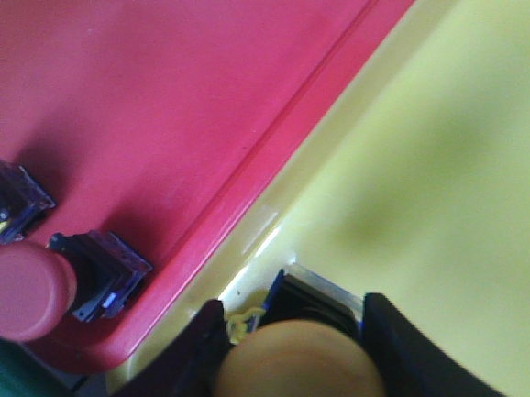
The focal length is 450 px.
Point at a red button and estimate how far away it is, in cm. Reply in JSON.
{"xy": [38, 279], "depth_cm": 17.6}
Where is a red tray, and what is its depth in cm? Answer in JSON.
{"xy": [153, 114], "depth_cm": 25.4}
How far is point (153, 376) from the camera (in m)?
0.079
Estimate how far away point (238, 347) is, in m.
0.096
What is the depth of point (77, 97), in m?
0.260
